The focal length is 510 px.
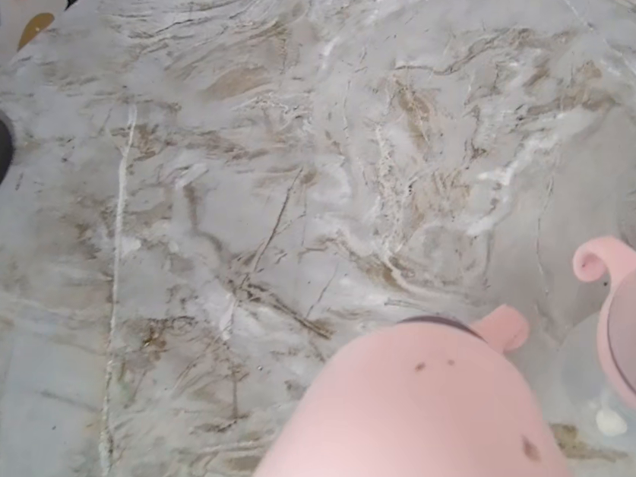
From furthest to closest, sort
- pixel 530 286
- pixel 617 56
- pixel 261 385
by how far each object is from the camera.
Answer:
pixel 617 56
pixel 261 385
pixel 530 286

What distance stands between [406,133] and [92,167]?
279mm

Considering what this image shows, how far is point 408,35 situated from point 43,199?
0.35 metres

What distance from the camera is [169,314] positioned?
418 millimetres

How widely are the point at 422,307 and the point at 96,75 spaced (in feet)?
1.25

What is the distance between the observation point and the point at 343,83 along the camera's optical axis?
1.515 feet

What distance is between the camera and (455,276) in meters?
0.36

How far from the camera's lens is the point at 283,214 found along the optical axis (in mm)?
425

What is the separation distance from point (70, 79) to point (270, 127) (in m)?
0.22

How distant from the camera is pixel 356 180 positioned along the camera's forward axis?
0.42 m

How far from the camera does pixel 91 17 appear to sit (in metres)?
0.57

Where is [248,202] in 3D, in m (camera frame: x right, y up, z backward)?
(-0.052, 0.027, -0.439)

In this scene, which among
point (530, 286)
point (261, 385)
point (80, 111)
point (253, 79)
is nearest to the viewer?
point (530, 286)

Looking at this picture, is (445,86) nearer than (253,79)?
Yes

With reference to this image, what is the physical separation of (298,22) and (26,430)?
387mm

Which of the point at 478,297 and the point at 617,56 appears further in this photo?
the point at 617,56

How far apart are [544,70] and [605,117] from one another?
0.216 ft

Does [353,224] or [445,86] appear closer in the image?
[353,224]

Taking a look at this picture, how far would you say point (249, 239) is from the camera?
425 millimetres

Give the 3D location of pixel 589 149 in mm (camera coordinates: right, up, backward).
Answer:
(216, 66, -375)

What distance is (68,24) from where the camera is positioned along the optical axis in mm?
579

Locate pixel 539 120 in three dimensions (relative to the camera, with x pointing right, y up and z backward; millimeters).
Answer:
(183, 90, -397)

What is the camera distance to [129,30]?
55.5cm
